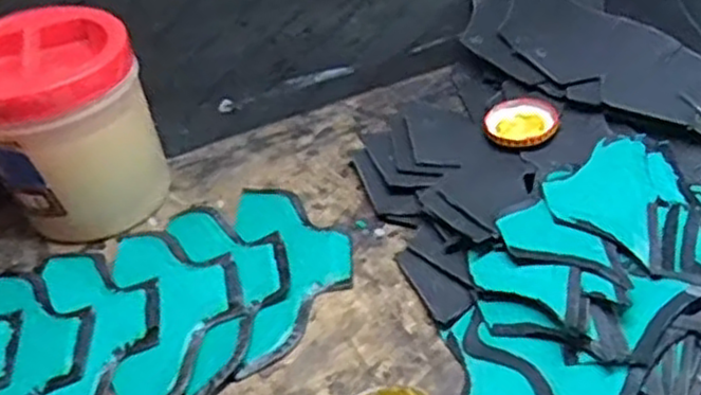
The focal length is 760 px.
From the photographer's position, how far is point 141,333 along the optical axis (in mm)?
539

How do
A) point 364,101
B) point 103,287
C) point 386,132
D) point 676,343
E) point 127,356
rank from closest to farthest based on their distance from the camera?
point 676,343
point 127,356
point 103,287
point 386,132
point 364,101

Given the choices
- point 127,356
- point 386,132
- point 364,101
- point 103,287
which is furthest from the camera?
point 364,101

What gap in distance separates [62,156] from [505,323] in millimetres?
334

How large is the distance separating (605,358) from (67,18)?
0.455 meters

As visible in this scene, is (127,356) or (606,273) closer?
(606,273)

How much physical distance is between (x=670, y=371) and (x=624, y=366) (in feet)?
0.110

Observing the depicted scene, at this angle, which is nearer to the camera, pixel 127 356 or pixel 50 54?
pixel 127 356

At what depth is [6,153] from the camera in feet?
1.929

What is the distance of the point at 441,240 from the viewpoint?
555mm

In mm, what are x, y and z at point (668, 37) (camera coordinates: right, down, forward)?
(273, -138, 618)

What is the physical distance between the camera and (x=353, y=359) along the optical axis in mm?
505

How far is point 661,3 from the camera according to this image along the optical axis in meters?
0.641

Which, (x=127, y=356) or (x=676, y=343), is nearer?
(x=676, y=343)

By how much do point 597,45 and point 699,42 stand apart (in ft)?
0.285

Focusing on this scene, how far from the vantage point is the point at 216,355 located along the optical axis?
0.516 meters

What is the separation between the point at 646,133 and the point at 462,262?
0.193m

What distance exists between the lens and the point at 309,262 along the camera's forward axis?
571mm

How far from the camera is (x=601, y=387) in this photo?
439 mm

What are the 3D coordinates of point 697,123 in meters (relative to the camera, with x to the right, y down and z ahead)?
(0.268, -0.058, 0.555)

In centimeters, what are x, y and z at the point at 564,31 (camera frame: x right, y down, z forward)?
(19.5, -15.2, 67.1)

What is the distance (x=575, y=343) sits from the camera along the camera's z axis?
45.8 centimetres

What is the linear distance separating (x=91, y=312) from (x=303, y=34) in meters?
0.314
